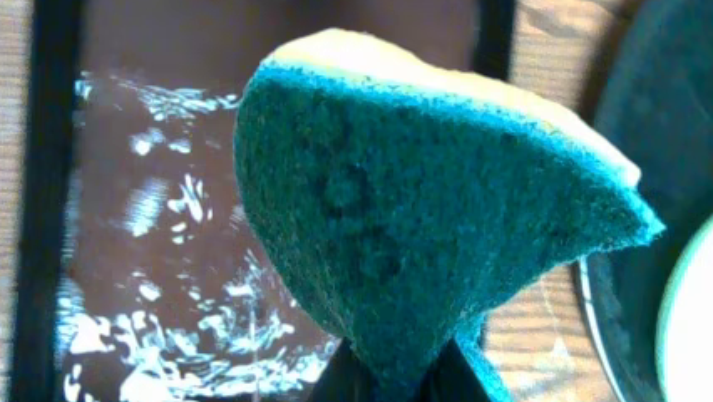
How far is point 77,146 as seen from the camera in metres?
0.240

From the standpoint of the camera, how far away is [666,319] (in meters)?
0.289

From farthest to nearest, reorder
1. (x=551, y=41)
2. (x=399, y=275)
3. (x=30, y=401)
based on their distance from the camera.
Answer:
(x=551, y=41), (x=30, y=401), (x=399, y=275)

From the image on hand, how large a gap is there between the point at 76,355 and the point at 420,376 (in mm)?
218

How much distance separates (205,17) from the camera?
24.1 cm

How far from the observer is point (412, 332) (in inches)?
3.12

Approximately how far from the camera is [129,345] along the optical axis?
0.253 m

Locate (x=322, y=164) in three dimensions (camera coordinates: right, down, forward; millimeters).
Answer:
(-5, -5, 77)

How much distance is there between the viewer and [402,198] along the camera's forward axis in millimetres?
75

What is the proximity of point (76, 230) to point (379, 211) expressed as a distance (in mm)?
209

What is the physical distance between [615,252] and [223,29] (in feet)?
0.744

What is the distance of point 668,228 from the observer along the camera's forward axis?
0.287 metres

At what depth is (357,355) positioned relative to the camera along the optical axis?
0.269 ft

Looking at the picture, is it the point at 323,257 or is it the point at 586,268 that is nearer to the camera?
the point at 323,257

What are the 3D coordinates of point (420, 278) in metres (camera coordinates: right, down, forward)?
(0.009, 0.011, 0.077)

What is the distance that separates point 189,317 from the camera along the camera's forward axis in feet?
0.840

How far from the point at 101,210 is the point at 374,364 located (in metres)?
0.200

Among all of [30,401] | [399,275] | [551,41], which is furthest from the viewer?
[551,41]

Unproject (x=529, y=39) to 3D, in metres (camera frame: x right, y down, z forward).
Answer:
(0.089, -0.083, 0.270)

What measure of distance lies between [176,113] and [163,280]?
0.075m

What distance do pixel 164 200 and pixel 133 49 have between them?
67 mm

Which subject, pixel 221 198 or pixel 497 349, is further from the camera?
pixel 497 349

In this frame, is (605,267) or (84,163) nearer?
(84,163)
